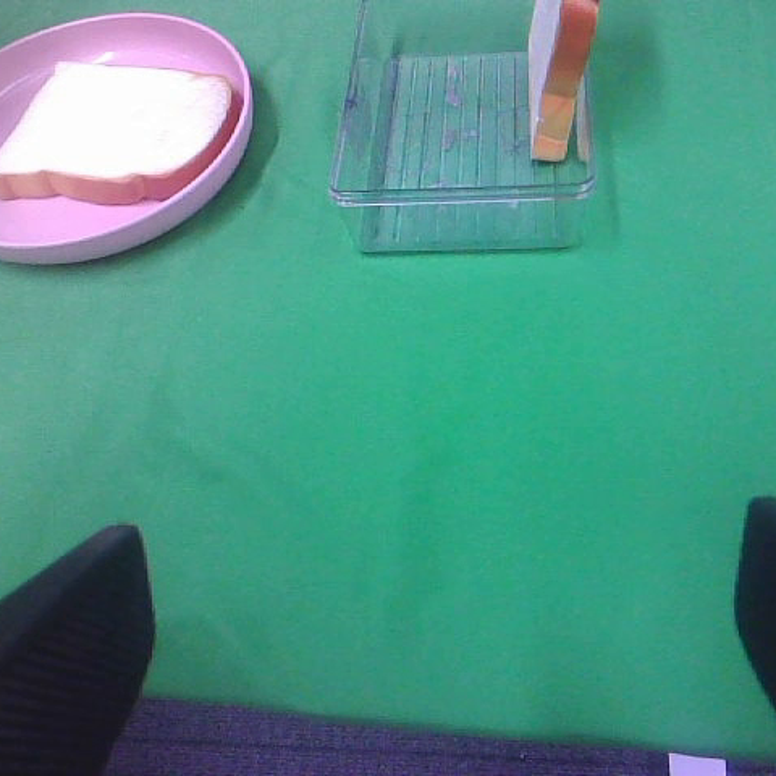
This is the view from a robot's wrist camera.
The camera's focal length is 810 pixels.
What advance is still needed to bring the fingertips level with the bread at 107,136?

37.9 cm

Does the bread at 107,136 appear on the left or right relative to the tool tip?

Left

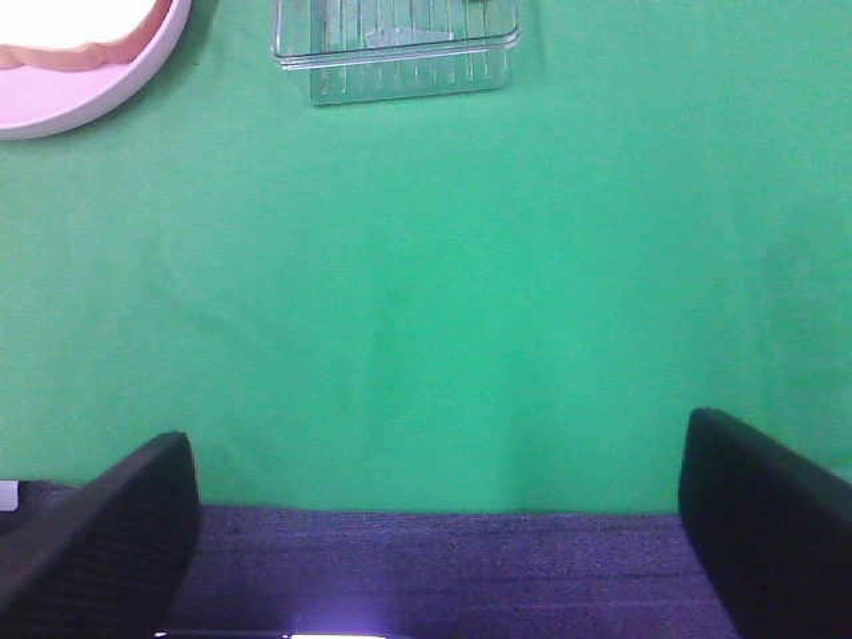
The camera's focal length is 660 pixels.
What advance is still needed to bring the fingertips level with the plate at 43,100?

32.6 cm

Does the plate at 43,100 appear on the left or right relative to the tool tip?

Left

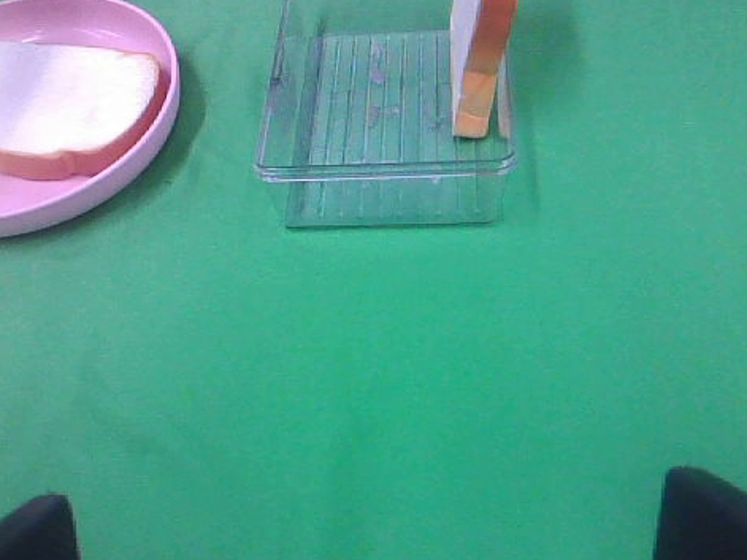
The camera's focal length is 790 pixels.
What advance is still needed to bring the fingertips level with the bread at 40,113?

37.9 cm

Does the bread at 40,113 appear on the left or right relative to the tool tip?

Left

